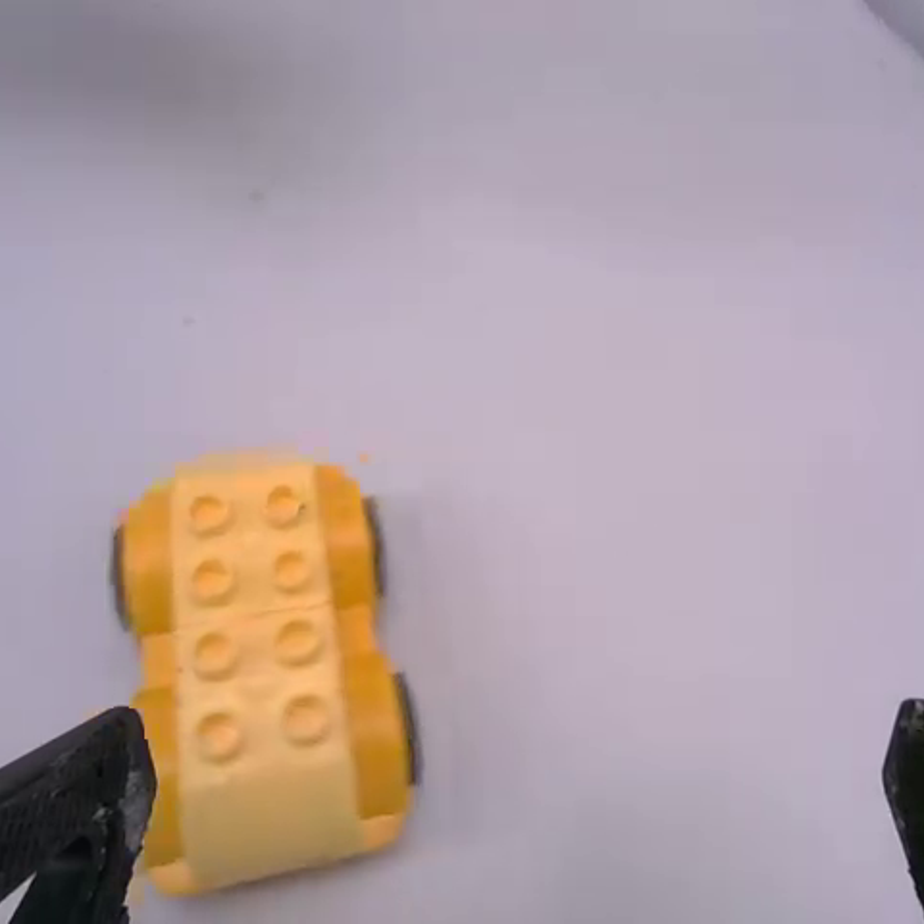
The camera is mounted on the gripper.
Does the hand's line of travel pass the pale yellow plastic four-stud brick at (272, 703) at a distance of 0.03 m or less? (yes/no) No
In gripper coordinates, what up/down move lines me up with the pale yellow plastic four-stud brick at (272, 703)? Down 3.3 cm
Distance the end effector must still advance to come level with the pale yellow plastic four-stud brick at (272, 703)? 4.2 cm
